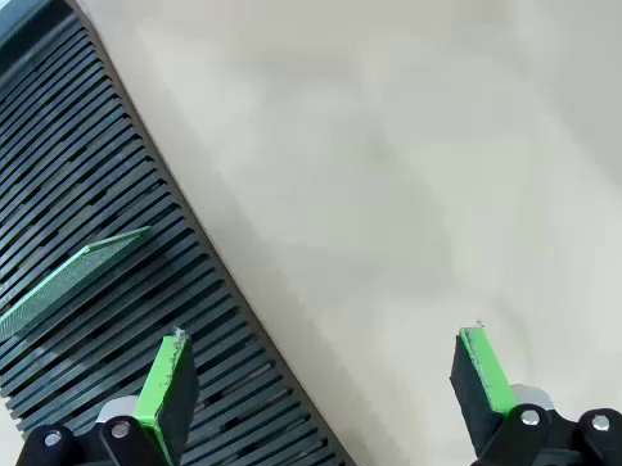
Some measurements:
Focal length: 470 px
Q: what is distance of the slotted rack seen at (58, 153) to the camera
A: ~10.0 inches
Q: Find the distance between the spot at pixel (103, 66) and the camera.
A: ~10.0 inches
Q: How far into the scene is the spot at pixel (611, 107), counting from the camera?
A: ~9.2 inches
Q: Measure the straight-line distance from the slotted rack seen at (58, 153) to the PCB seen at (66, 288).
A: ~3.2 inches
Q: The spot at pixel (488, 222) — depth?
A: ~9.4 inches
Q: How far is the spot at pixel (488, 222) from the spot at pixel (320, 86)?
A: ~4.8 inches
